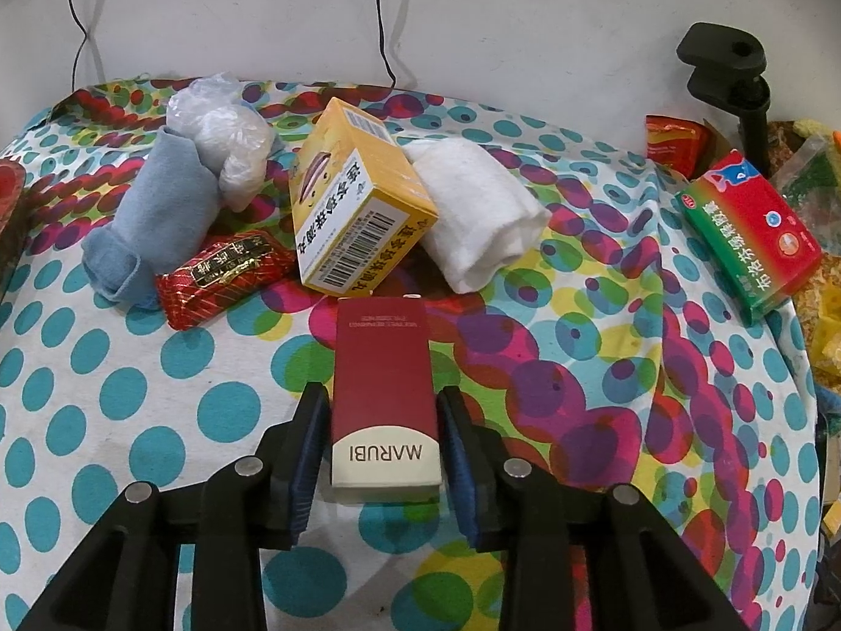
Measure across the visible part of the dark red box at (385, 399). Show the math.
Actual span ≈ 2.8 cm
Endpoints: (332, 399), (436, 399)
Span in the image = 436 − 332 = 104 px
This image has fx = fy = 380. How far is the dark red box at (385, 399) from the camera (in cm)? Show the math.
Distance from the camera = focal length × actual span ÷ span in the image = 380 × 2.8 ÷ 104 = 10.2 cm
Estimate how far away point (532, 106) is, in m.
0.28
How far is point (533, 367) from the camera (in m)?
0.14
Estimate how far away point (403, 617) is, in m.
0.08
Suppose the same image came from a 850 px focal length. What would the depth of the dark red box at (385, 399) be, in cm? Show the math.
Distance from the camera = focal length × actual span ÷ span in the image = 850 × 2.8 ÷ 104 = 22.9 cm
